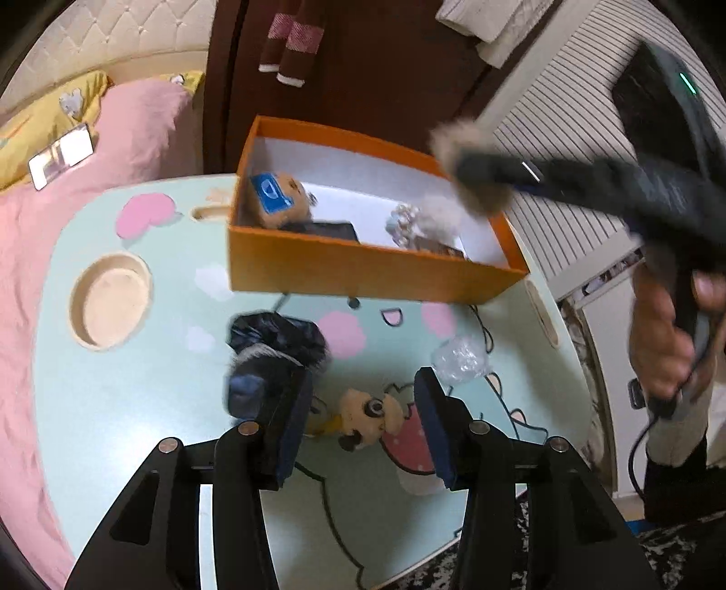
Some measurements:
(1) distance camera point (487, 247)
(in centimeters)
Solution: That's 26.2 cm.
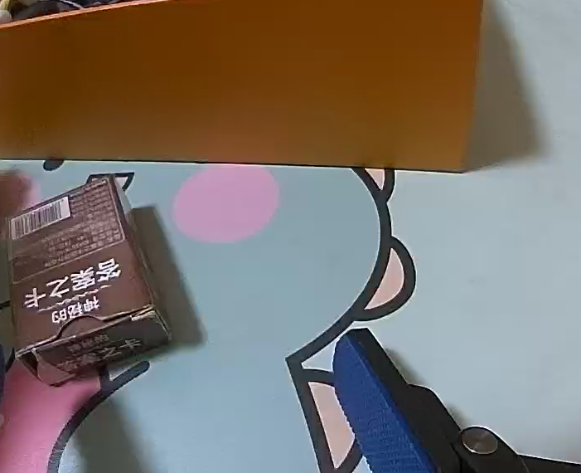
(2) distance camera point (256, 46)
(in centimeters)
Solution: That's 13.6 cm.
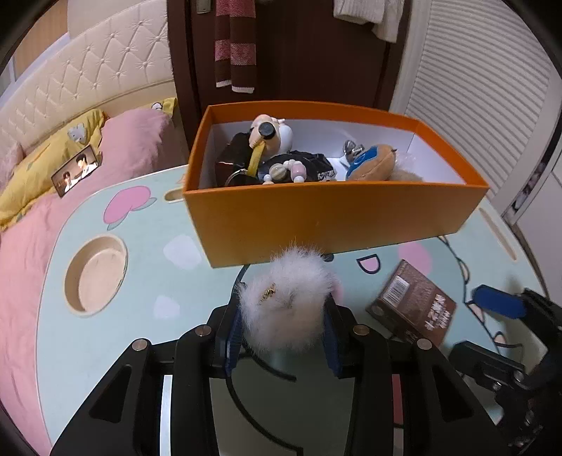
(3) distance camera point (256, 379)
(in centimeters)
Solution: That's 9.8 cm.
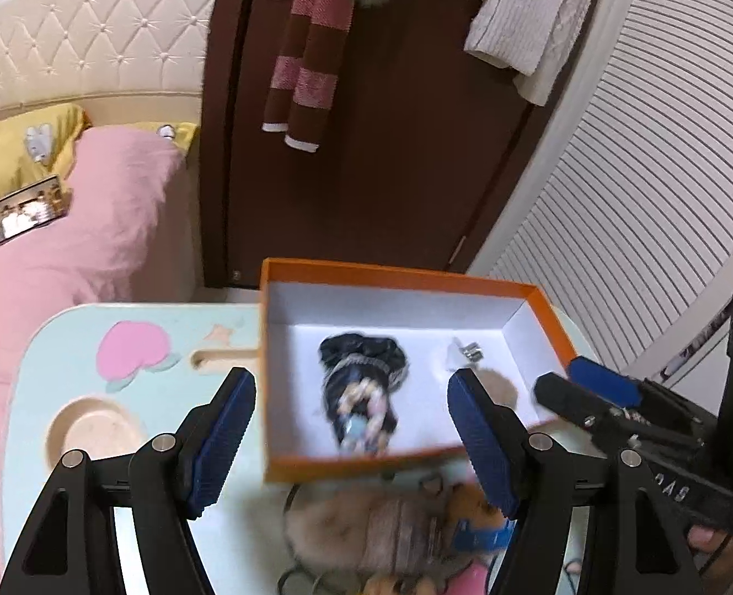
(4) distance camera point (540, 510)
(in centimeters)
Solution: That's 5.1 cm.
